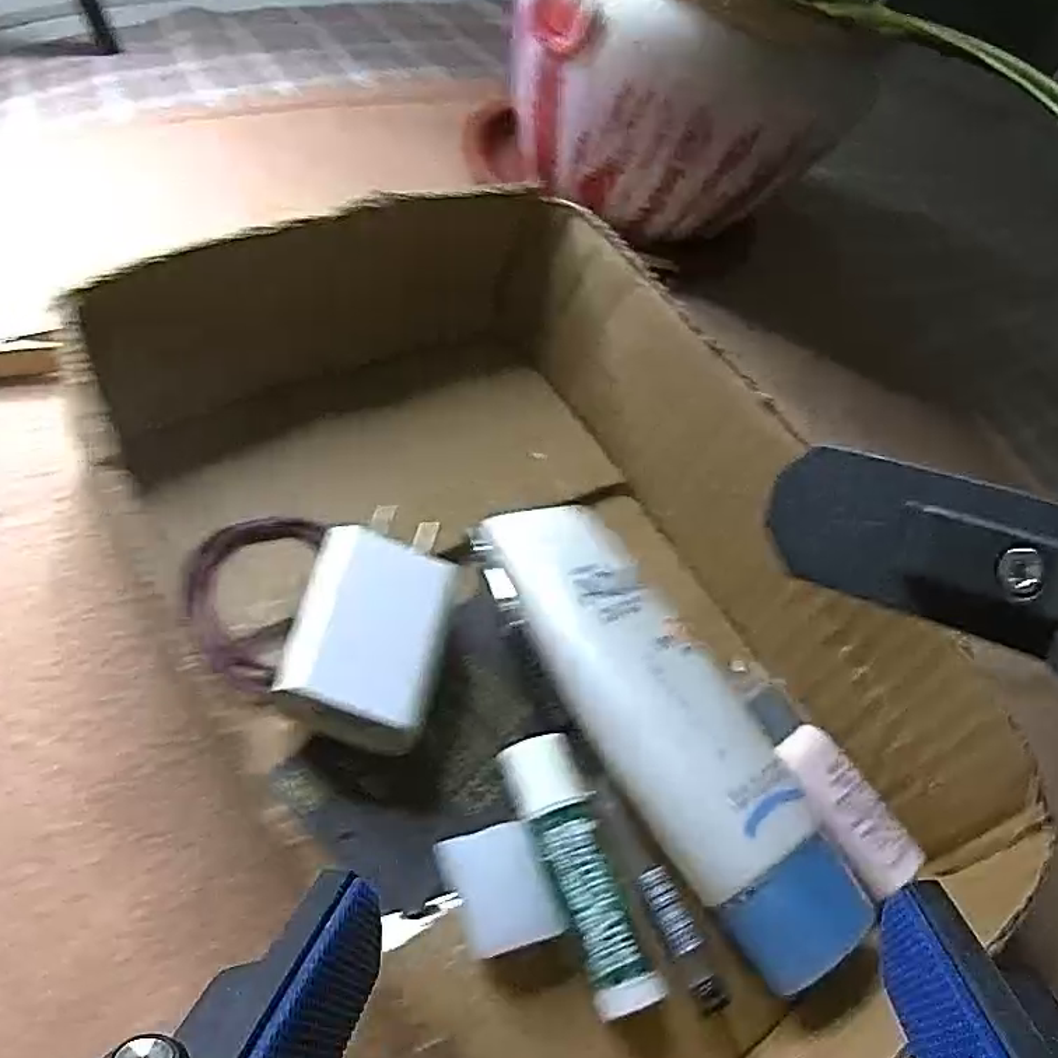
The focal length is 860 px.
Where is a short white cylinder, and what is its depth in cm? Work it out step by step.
Location: (503, 890)
Endpoints: (477, 833), (524, 949)
Size in the image = √((524 − 477)² + (949 − 833)²) = 125 px
True size ≈ 2.9 cm
Distance from the camera = focal length × true size ÷ size in the image = 860 × 2.9 ÷ 125 = 20.0 cm
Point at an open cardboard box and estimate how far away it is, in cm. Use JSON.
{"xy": [922, 666], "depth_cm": 23.9}
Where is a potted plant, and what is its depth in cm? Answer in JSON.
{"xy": [671, 93], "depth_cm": 27.0}
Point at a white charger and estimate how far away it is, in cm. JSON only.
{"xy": [363, 638], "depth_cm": 19.8}
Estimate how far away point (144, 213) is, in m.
0.273
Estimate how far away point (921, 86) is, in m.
0.807
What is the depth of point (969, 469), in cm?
39.3
